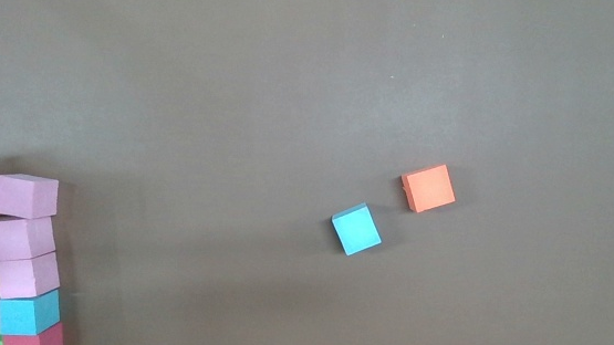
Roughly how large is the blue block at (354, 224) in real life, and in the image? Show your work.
Physical size ≈ 6.7 cm
Endpoints: (348, 209), (364, 249)
Size in the image = √((364 − 348)² + (249 − 209)²) = 43 px
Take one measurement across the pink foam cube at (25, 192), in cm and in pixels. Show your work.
Physical size ≈ 6.7 cm
Endpoints: (24, 218), (26, 175)
Size in the image = √((26 − 24)² + (218 − 175)²) = 43 px
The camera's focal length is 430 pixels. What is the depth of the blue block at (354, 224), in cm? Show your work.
Distance = focal length × physical size ÷ size in the image = 430 × 6.7 ÷ 43 = 67.0 cm
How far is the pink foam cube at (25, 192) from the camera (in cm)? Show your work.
Distance = focal length × physical size ÷ size in the image = 430 × 6.7 ÷ 43 = 67.0 cm
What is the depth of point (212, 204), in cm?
71.6
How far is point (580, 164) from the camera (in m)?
0.700
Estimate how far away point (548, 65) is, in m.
0.679
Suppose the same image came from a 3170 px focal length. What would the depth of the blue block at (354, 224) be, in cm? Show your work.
Distance = focal length × physical size ÷ size in the image = 3170 × 6.7 ÷ 43 = 493.9 cm
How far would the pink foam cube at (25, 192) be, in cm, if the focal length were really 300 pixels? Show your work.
Distance = focal length × physical size ÷ size in the image = 300 × 6.7 ÷ 43 = 46.7 cm
